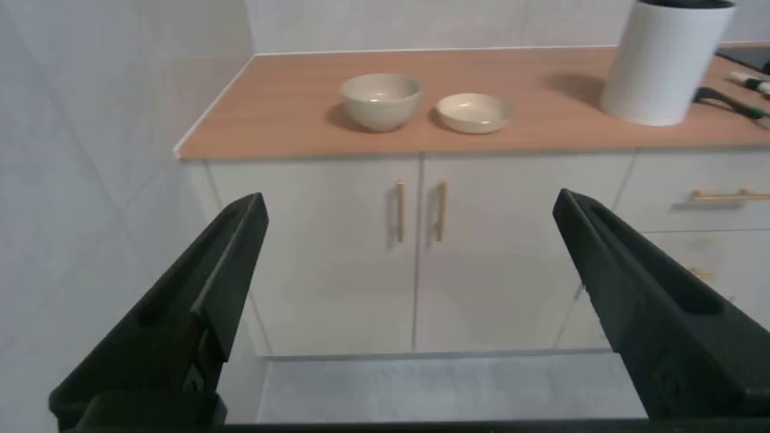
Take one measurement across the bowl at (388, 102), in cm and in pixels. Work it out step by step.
Real size: about 11.7 cm
Opposite edges: (344, 102), (418, 102)
Apparent size = 418 - 344 = 74 px
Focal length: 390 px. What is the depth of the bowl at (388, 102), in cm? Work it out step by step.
Depth = focal length * real size / apparent size = 390 * 11.7 / 74 = 61.7 cm
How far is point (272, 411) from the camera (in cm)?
106.0
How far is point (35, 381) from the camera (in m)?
0.405
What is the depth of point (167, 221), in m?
0.640
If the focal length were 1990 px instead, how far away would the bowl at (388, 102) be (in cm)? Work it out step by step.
Depth = focal length * real size / apparent size = 1990 * 11.7 / 74 = 314.6 cm
